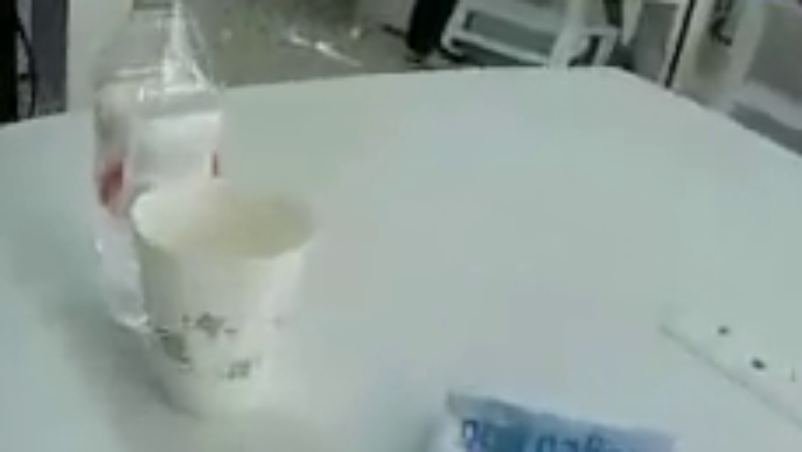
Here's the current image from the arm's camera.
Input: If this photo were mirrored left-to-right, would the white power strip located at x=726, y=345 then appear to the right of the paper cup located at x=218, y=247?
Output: no
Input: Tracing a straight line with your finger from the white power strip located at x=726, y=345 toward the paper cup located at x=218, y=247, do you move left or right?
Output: left
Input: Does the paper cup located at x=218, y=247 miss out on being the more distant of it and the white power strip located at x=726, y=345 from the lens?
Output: yes
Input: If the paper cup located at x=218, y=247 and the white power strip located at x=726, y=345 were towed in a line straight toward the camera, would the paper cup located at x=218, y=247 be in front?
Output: yes
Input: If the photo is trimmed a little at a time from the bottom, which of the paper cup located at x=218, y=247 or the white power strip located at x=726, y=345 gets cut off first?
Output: the white power strip
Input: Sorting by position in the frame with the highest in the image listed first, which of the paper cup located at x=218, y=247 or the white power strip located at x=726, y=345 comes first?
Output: the paper cup
